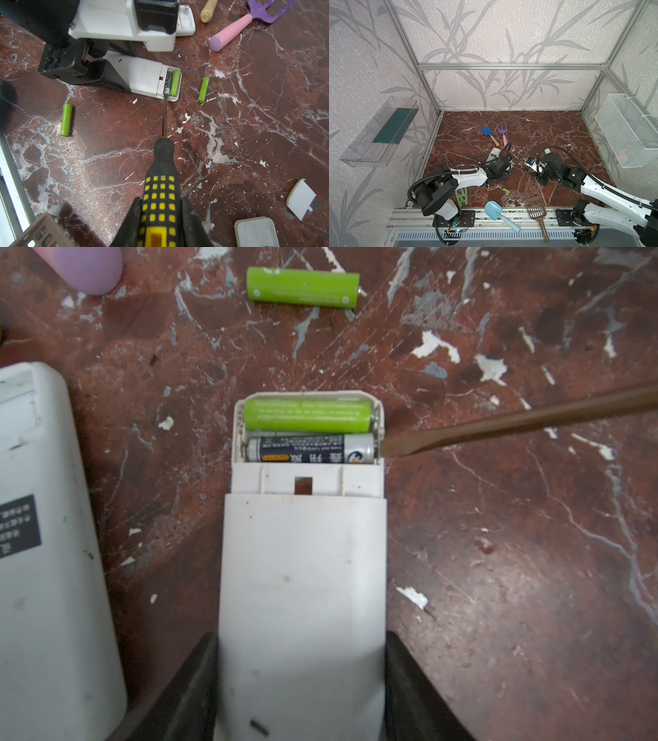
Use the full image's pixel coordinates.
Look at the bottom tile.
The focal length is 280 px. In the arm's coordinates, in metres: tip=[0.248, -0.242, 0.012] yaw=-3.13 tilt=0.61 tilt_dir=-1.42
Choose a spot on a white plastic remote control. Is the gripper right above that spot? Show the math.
White plastic remote control: pixel (302, 566)
Where the gripper would land: (299, 652)
Gap right in the picture ~ 0.001 m
Gap up in the picture ~ 0.028 m
Picture right, in the arm's axes = (cos(yaw), sin(yaw)) = (cos(-3.13), sin(-3.13)) = (-1.000, -0.012)
Picture up, in the arm's axes = (-sin(yaw), cos(yaw)) = (0.012, -1.000)
Move = gap right * picture right + gap up * picture up = 0.001 * (-1.000, -0.012) + 0.028 * (0.012, -1.000) = (-0.001, -0.028) m
Goal = tip + move = (0.248, -0.242) + (-0.001, -0.028) = (0.247, -0.270) m
Length of the move = sqrt((-0.001)**2 + (-0.028)**2) = 0.028 m
Lined up (within 0.02 m)? 0.028 >= 0.02, so no
